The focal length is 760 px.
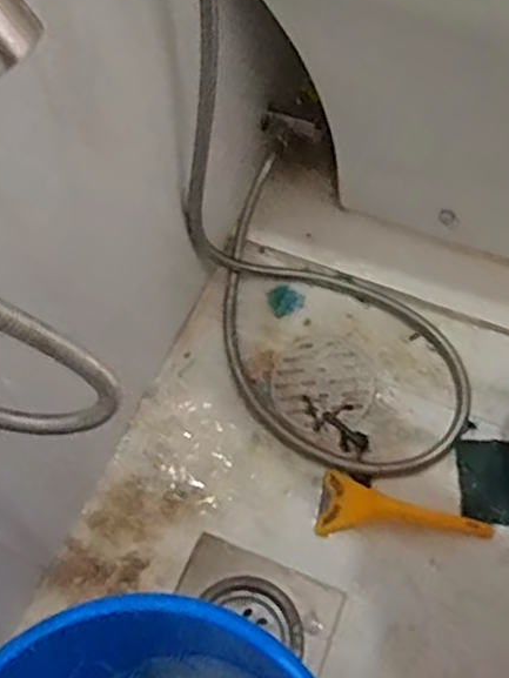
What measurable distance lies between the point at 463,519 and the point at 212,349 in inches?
12.14

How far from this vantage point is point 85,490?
787mm

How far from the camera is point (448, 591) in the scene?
0.717 m

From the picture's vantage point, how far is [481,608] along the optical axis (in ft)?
2.325

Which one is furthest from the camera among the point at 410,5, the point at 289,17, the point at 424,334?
the point at 424,334

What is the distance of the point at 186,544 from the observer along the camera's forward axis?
0.753m

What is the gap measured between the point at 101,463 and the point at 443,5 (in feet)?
1.779

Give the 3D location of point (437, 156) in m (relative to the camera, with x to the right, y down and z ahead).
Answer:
(0.184, -0.183, 0.740)

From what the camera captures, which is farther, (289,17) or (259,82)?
(259,82)

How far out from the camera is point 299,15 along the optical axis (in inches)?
25.44

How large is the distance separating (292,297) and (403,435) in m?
0.195

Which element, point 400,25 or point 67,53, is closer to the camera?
point 67,53

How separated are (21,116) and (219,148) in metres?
0.384

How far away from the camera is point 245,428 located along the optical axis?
79.0 cm

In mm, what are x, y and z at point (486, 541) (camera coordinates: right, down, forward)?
(220, 188, 726)

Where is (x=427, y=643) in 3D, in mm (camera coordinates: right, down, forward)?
(157, 270, 702)

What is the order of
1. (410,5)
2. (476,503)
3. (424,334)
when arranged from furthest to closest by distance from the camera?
(424,334) → (476,503) → (410,5)

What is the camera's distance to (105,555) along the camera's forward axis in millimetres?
761

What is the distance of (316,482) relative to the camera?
2.491 feet

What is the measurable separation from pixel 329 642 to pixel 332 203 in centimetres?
46.4

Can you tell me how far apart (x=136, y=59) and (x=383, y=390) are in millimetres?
414

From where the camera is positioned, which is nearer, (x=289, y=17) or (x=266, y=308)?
(x=289, y=17)

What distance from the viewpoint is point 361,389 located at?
2.629 feet
